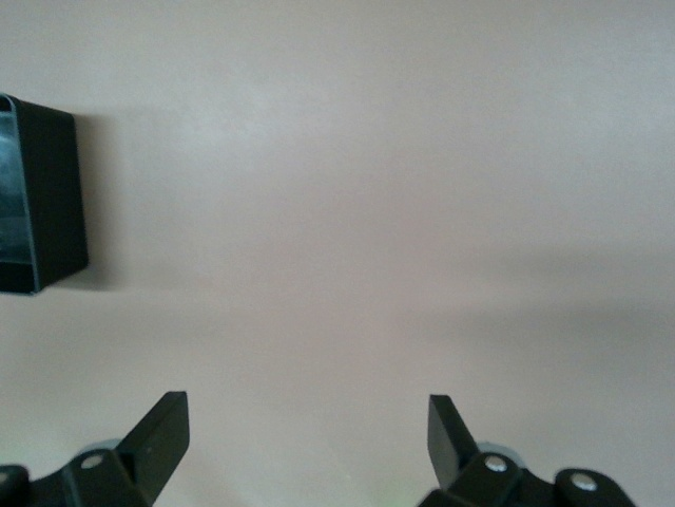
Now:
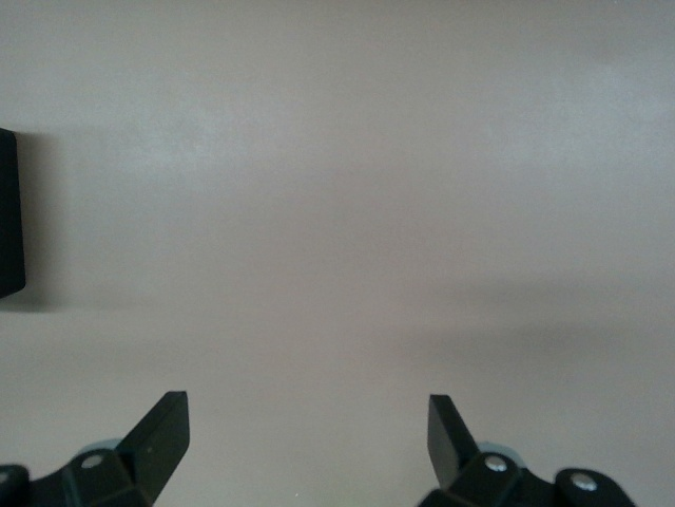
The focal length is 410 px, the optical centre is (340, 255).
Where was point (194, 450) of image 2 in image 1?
[248, 428]
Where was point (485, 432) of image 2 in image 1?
[548, 426]
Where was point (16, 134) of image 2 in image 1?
[74, 116]
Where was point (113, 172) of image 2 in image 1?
[166, 152]
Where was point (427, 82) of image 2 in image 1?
[497, 46]
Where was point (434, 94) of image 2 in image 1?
[504, 59]
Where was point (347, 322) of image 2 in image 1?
[403, 307]
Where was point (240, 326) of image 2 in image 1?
[293, 309]
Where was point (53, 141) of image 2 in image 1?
[109, 121]
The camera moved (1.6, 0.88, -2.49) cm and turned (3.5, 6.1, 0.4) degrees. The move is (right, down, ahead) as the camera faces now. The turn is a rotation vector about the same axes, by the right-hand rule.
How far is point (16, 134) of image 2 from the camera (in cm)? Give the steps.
Same point in image 1: (74, 116)
Lens distortion: small
Corrected for the turn = (74, 116) rotated by (-3.5, -6.1, -0.4) degrees = (12, 136)
Shift in x = 12 − 16 = -4 px, too small to triangulate
Estimated depth ≈ 55.3 cm
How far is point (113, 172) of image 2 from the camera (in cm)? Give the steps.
Same point in image 1: (166, 152)
Lens distortion: small
Corrected for the turn = (166, 152) rotated by (-3.5, -6.1, -0.4) degrees = (114, 175)
Shift in y = 175 − 172 = 3 px, too small to triangulate
Estimated depth ≈ 55.9 cm
